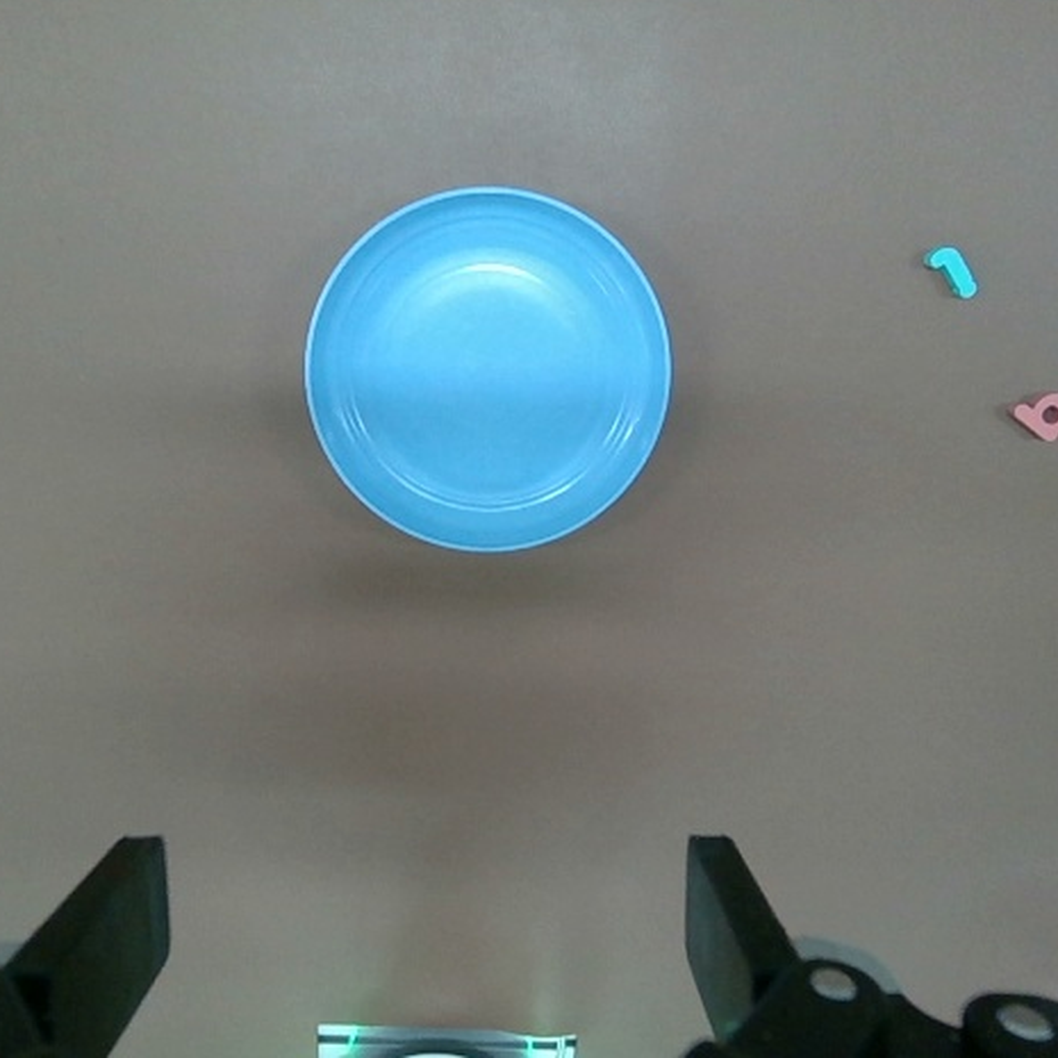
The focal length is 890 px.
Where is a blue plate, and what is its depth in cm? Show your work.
Position in the image: (490, 346)
Opposite edges: (306, 369), (670, 369)
Apparent size = 670 - 306 = 364 px
Physical size: about 19.7 cm
Depth = focal length * physical size / apparent size = 890 * 19.7 / 364 = 48.2 cm
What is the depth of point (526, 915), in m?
0.617
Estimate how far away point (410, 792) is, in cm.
58.5
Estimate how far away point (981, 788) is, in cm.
58.6
